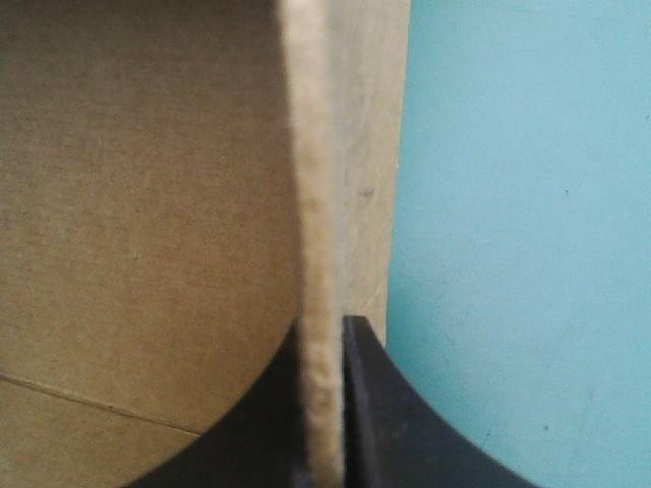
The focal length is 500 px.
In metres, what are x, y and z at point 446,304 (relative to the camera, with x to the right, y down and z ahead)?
(0.091, 0.063, 0.379)

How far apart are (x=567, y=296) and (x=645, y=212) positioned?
0.085 meters

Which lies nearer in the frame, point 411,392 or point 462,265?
point 411,392

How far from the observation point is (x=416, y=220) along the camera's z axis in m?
0.406

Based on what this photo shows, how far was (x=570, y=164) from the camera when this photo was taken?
392 mm

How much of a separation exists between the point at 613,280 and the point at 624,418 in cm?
9.2

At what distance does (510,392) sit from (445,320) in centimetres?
6.4

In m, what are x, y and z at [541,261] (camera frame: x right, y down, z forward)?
(0.161, 0.031, 0.374)

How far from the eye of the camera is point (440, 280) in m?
0.386

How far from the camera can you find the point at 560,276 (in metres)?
0.368

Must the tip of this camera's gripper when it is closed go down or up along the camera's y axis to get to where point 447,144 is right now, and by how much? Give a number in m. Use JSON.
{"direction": "up", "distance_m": 0.095}

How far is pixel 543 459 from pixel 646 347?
0.336 ft

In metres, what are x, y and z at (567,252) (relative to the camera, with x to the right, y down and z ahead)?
(0.178, 0.024, 0.372)

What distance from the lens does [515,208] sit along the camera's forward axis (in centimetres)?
39.0

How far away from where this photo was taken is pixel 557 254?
0.373 metres

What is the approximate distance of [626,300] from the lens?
35.4cm

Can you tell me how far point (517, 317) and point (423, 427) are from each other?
0.319 m

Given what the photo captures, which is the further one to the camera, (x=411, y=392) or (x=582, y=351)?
(x=582, y=351)

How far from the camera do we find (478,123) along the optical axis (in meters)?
0.419

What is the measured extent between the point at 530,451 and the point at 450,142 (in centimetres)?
23.6

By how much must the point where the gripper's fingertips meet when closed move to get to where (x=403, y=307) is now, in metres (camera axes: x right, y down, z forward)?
(0.059, 0.035, 0.263)

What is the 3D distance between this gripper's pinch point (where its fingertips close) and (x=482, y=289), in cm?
28.1

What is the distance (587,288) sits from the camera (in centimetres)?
36.2

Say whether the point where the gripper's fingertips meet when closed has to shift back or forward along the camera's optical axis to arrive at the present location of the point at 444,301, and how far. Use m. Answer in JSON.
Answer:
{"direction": "forward", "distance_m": 0.258}
